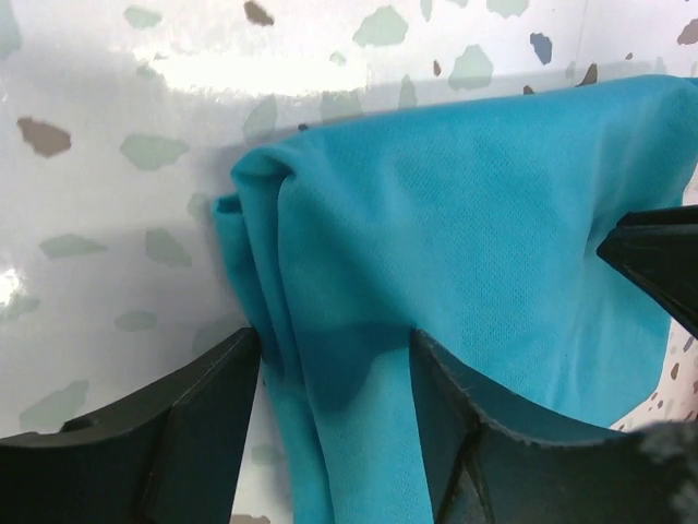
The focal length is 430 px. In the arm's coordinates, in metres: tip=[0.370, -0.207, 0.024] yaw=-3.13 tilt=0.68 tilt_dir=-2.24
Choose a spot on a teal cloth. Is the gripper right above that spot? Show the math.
Teal cloth: pixel (454, 221)
Going straight down, the gripper lands at: (332, 335)
Offset right in the picture ≈ 0.040 m
Offset up in the picture ≈ 0.039 m
Picture right, in the arm's axes = (cos(yaw), sin(yaw)) = (cos(-3.13), sin(-3.13)) = (-1.000, -0.012)
Picture up, in the arm's axes = (-sin(yaw), cos(yaw)) = (0.012, -1.000)
Move = offset right × picture right + offset up × picture up = 0.040 × (-1.000, -0.012) + 0.039 × (0.012, -1.000) = (-0.040, -0.039) m
New position = tip + move = (0.370, -0.207) + (-0.040, -0.039) = (0.330, -0.246) m
Distance to move = √((-0.040)² + (-0.039)²) = 0.056 m
Lined up (within 0.02 m)? 0.056 ≥ 0.02, so no
